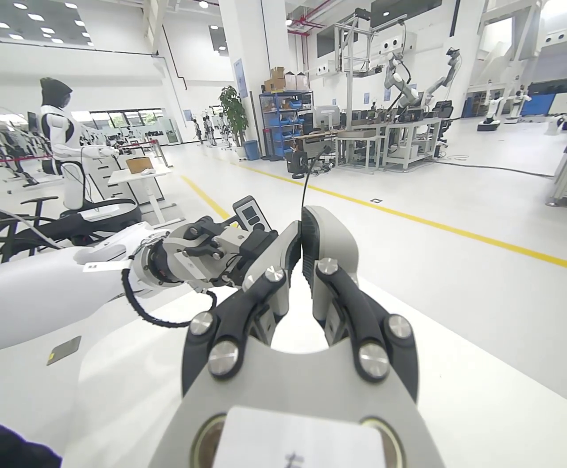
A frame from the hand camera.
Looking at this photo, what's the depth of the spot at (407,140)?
136.2 inches
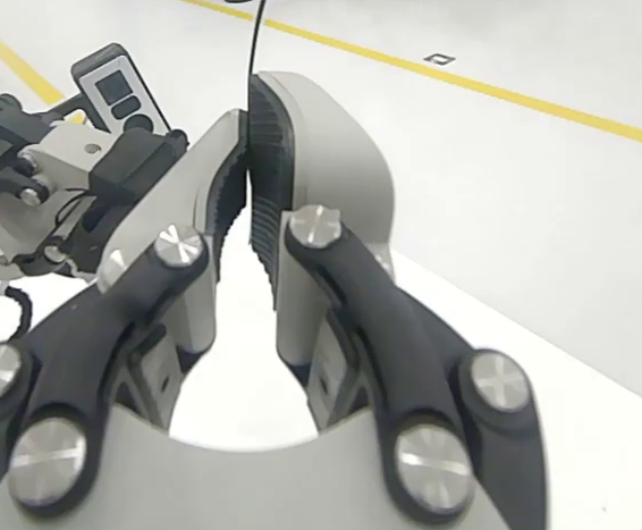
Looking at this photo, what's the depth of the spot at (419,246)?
64.1 inches
